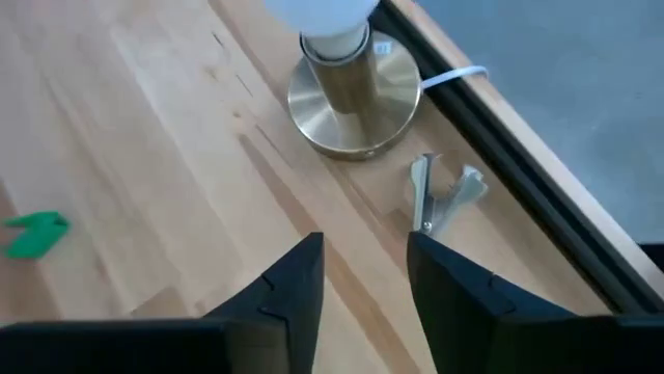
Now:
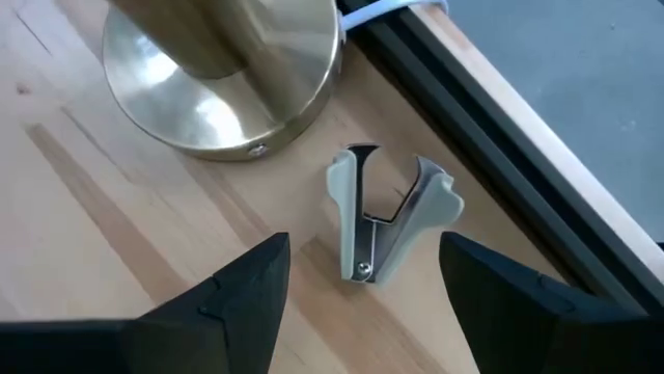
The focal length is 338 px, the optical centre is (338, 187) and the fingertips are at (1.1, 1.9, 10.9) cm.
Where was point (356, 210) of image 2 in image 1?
[424, 191]
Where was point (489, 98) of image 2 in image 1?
[508, 132]
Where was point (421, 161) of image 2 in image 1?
[465, 167]
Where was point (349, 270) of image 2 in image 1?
[418, 225]
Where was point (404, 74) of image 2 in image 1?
[457, 115]
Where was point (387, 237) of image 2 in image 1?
[442, 207]
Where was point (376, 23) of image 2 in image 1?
[442, 85]
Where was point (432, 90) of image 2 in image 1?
[473, 125]
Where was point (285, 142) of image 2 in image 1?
[383, 151]
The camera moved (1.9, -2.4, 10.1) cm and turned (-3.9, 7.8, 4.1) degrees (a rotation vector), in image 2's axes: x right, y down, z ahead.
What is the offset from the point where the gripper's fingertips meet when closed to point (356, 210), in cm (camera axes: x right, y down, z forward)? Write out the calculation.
In image 1: (424, 191)
Lens distortion: small
Corrected for the turn = (424, 191) rotated by (3.9, -7.8, -4.1) degrees = (376, 164)
Disparity in y = 164 − 210 = -46 px
Pixels from centre = 164 − 187 = -23 px
Depth = (focal length × move down − pixels from centre × move ahead) / disparity = (338 × (-2.4) − (-23) × 10.1) / (-46) = (-811.2 − (-232.3)) / (-46) = -578.9 / (-46) = 12.6 cm
Right of the camera = (x − centre x) × depth / focal length = (356 − 338) × 12.6 / 338 = 0.7 cm
Down from the camera = (y − centre y) × depth / focal length = (210 − 187) × 12.6 / 338 = 0.9 cm
From the fingertips = (right, down, depth) − fingertips = (0.7, 0.9, 12.6) − (1.1, 1.9, 10.9) = (-0.4, -1.0, 1.7) cm
Would the fingertips close on that exact spot? no
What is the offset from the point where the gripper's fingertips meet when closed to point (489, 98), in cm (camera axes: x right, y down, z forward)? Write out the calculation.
In image 1: (508, 132)
Lens distortion: small
Corrected for the turn = (508, 132) rotated by (3.9, -7.8, -4.1) degrees = (451, 102)
Disparity in x = 451 − 489 = -38 px
Pixels from centre = 451 − 338 = 113 px
Depth = (focal length × move right − pixels from centre × move ahead) / disparity = (338 × 1.9 − 113 × 10.1) / (-38) = (642.2 − 1141.3) / (-38) = -499.1 / (-38) = 13.1 cm
Right of the camera = (x − centre x) × depth / focal length = (489 − 338) × 13.1 / 338 = 5.9 cm
Down from the camera = (y − centre y) × depth / focal length = (98 − 187) × 13.1 / 338 = -3.4 cm
From the fingertips = (right, down, depth) − fingertips = (5.9, -3.4, 13.1) − (1.1, 1.9, 10.9) = (4.8, -5.3, 2.2) cm
Would the fingertips close on that exact spot? no
